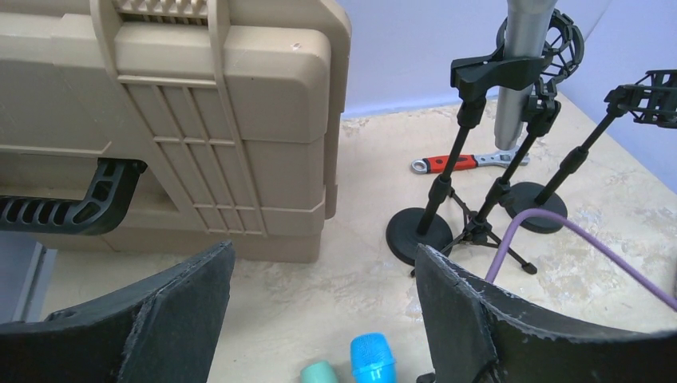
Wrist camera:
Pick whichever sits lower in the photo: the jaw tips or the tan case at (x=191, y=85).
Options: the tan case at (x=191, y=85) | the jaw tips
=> the jaw tips
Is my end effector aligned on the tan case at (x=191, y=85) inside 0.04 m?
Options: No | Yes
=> No
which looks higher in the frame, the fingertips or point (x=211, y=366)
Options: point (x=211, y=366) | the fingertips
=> the fingertips
